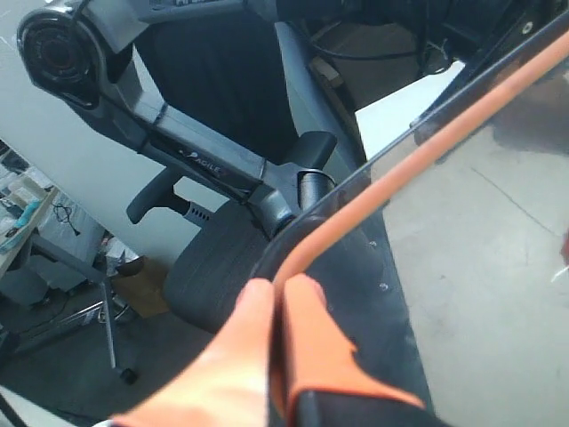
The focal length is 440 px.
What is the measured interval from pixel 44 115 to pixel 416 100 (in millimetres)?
1460

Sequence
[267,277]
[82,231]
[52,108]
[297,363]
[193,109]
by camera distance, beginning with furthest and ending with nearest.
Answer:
[82,231]
[52,108]
[193,109]
[267,277]
[297,363]

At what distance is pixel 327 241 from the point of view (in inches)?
4.70

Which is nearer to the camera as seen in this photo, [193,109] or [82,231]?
[193,109]

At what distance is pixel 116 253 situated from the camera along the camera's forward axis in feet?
8.69

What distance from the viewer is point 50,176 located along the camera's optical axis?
188.0 centimetres

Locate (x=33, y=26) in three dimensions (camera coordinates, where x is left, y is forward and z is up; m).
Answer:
(0.213, 0.378, 0.144)

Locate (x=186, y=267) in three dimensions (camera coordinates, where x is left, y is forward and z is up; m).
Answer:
(0.282, 1.278, -0.211)

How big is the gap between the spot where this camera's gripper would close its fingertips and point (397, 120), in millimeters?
742

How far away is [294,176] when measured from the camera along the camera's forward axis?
514mm

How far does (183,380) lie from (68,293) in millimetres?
3234

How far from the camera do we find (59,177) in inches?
74.07

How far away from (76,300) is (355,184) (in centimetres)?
304.4

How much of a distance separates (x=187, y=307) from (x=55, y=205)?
1551mm

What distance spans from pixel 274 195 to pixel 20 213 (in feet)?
5.88

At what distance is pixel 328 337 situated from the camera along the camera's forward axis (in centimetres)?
8.6

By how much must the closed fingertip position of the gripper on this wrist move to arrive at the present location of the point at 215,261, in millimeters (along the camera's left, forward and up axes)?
(186, 1094, -154)

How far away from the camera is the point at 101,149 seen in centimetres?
178.0

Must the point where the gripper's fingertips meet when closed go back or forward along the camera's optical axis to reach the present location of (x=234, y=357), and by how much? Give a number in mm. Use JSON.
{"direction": "back", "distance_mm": 42}

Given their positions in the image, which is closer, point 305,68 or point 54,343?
point 305,68

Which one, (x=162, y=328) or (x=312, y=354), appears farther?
(x=162, y=328)

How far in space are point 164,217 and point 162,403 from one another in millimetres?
2001

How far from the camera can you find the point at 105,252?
2757mm

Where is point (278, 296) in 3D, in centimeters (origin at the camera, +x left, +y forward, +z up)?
(0.1, 10.5, -2.4)

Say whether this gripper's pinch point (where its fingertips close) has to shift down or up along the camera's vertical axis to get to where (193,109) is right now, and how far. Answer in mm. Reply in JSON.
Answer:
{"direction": "up", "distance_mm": 267}

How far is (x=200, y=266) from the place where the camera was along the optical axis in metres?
1.24

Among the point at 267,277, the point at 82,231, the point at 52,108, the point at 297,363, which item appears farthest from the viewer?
the point at 82,231
